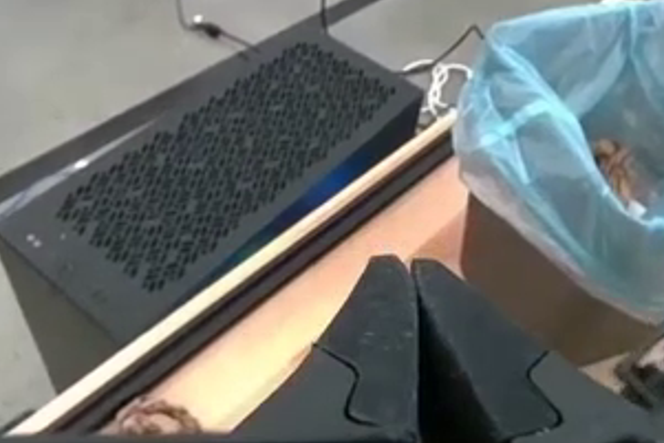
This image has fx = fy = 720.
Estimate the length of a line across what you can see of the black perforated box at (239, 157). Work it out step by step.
Actual span ~ 62.1 cm
Opposite edges: (24, 312), (372, 62)
Span in pixels = sqrt((372 - 24)**2 + (312 - 62)**2) = 428 px
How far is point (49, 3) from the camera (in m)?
2.08
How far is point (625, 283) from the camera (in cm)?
44.5
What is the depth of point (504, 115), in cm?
47.3
